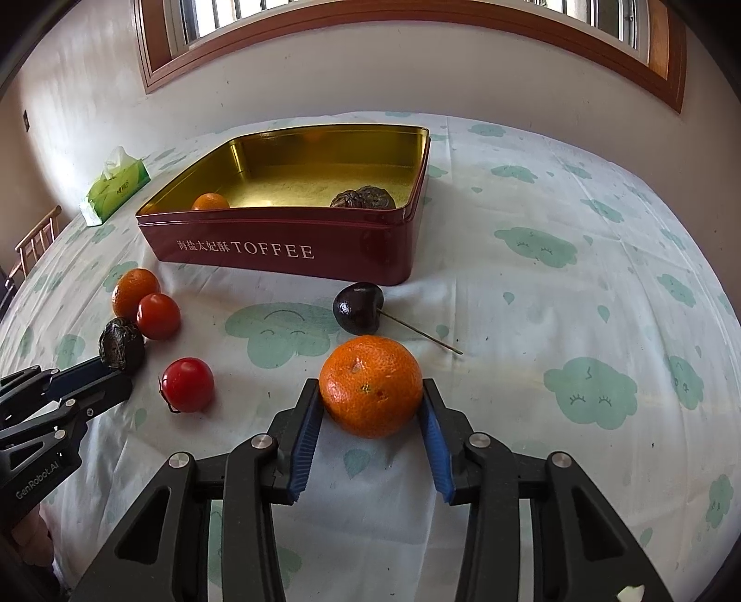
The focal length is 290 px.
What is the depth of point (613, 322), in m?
0.14
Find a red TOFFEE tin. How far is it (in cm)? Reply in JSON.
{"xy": [278, 250], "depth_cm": 16.7}
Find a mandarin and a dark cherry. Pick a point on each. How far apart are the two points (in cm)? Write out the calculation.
Mandarin: pixel (372, 386), depth ≈ 9.7 cm
Dark cherry: pixel (357, 308), depth ≈ 14.0 cm
Offset across the image ≈ 2.9 cm
Depth offset = 14.0 - 9.7 = 4.3 cm
Distance = sqrt(offset across the image^2 + depth offset^2) = sqrt(2.9^2 + 4.3^2) = 5.2 cm
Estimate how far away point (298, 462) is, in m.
0.07
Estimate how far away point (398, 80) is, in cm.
46.8
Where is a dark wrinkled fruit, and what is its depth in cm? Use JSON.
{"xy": [366, 198], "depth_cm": 18.6}
